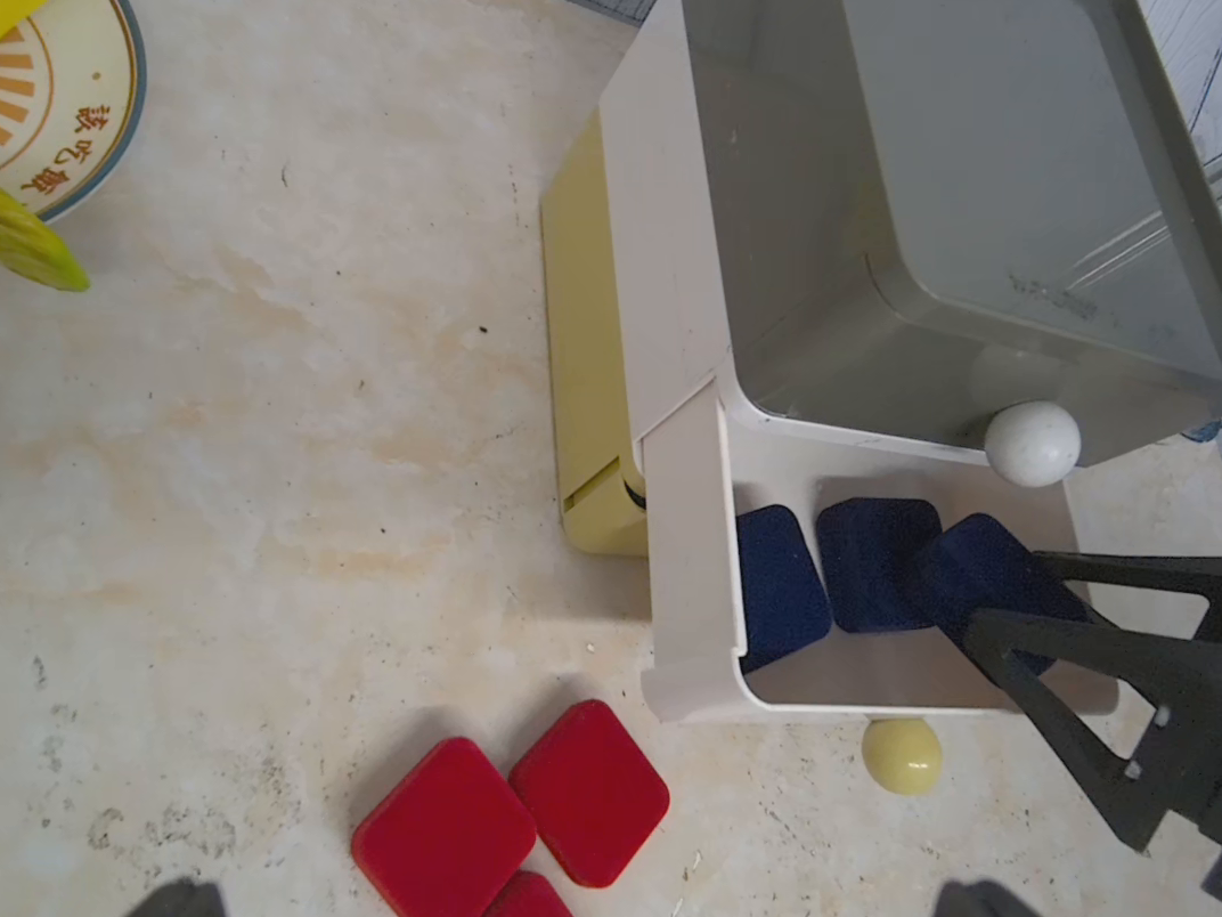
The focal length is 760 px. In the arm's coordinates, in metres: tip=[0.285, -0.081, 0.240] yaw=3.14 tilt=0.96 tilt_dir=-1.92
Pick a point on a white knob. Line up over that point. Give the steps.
White knob: at (1035, 440)
Going straight down, the gripper lands at: (289, 851)
Error right in the picture ≈ 0.198 m
Error up in the picture ≈ 0.117 m
Picture right, in the arm's axes = (cos(yaw), sin(yaw)) = (cos(3.14), sin(3.14)) = (-1.000, 0.002)
Picture up, in the arm's axes = (-sin(yaw), cos(yaw)) = (-0.002, -1.000)
Move = error right · picture right + error up · picture up = 0.198 · (-1.000, 0.002) + 0.117 · (-0.002, -1.000) = (-0.198, -0.117) m
Goal = tip + move = (0.285, -0.081) + (-0.198, -0.117) = (0.087, -0.198) m
Length of the move = √((-0.198)² + (-0.117)²) = 0.230 m
Lined up already (within 0.02 m)? 0.230 ≥ 0.02, so no
